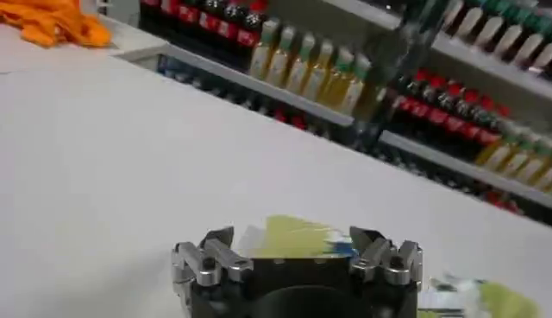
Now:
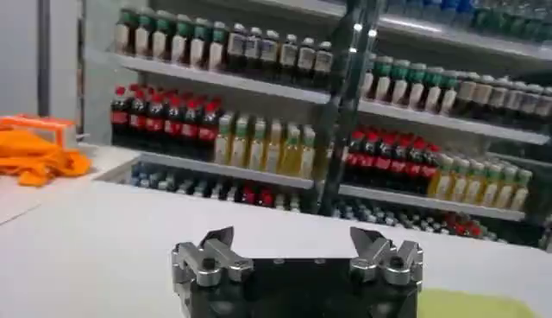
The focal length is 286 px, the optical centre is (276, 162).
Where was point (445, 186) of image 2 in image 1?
[499, 157]
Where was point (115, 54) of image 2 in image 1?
out of view
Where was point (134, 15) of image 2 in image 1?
out of view
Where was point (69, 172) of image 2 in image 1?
[83, 40]
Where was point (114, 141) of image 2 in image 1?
[141, 24]
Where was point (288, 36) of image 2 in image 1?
out of view
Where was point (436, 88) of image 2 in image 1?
[538, 36]
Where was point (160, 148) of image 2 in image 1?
[192, 44]
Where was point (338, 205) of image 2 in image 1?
[372, 151]
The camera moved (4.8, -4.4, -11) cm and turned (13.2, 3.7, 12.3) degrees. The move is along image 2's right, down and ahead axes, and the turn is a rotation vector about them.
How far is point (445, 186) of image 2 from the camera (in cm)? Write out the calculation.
Match in image 1: (499, 157)
Lens distortion: small
With the camera's turn undone = (499, 157) rotated by (-13.2, -3.7, -12.3) degrees = (473, 178)
Parallax in x = 473 - 445 = 28 px
Pixels from centre = 473 - 276 = 197 px
Depth = (focal length * move right - pixels from centre * move ahead) / parallax = (286 * 4.8 - 197 * (-11)) / 28 = (1372.8 - (-2167)) / 28 = 3539.8 / 28 = 126.4 cm
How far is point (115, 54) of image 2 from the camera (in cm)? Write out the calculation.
Match in image 1: out of view, so can't triangulate
Estimated depth: about 110.3 cm
